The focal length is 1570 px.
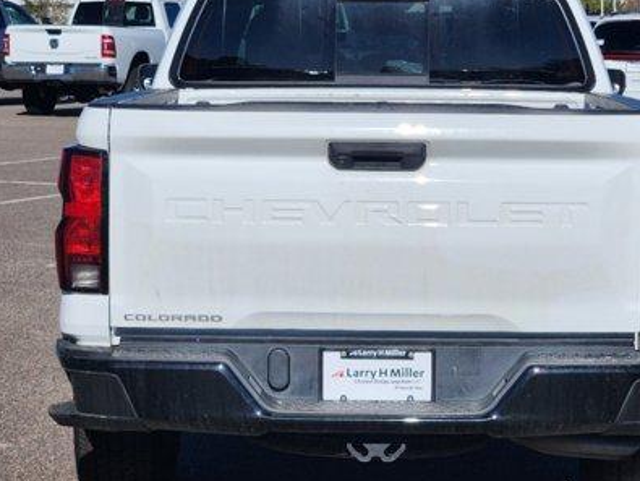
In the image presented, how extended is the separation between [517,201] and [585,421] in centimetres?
68

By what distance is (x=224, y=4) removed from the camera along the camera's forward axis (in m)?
6.23

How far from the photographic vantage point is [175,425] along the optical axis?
462cm

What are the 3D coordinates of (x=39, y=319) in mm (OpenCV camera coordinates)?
(-1628, 461, 9201)

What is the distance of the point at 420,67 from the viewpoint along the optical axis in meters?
6.13

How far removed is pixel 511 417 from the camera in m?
4.52

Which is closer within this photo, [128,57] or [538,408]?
[538,408]

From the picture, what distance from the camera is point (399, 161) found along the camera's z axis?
14.8ft

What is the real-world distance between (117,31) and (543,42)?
74.3 ft

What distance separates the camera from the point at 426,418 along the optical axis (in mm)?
4542

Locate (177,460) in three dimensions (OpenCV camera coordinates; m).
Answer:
(-0.54, 0.84, 6.00)

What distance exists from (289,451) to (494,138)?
1.17 metres

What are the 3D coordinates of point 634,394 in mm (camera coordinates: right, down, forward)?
(917, 449, 4553)

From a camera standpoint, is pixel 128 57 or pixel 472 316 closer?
pixel 472 316

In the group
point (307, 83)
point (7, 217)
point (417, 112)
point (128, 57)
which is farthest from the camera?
point (128, 57)

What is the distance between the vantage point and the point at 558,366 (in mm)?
4499

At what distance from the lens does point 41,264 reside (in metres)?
11.3

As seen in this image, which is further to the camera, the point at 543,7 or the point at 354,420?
the point at 543,7

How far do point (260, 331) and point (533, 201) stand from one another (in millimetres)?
876

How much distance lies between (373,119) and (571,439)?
1.16 metres

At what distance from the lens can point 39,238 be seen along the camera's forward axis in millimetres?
12583

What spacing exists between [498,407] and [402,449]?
41cm

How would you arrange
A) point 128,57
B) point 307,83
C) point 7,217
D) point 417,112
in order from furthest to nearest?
point 128,57, point 7,217, point 307,83, point 417,112
